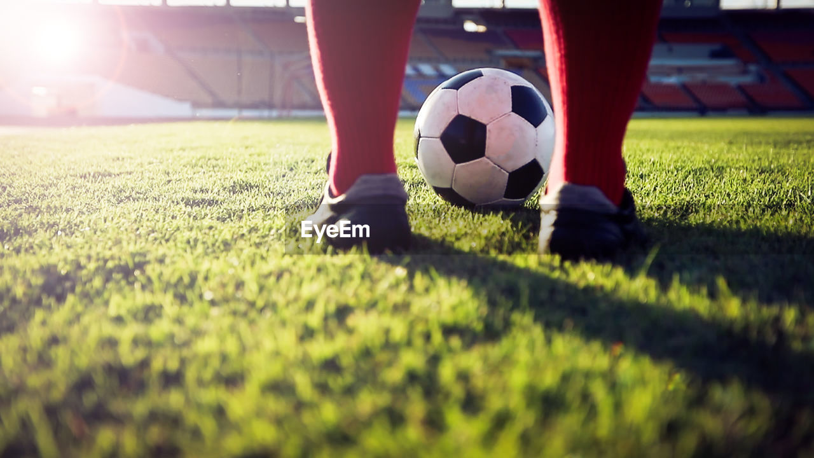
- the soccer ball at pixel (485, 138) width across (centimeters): 20.9
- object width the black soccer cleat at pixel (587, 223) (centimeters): 9.4
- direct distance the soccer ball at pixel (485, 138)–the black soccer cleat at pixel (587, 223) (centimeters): 20.8
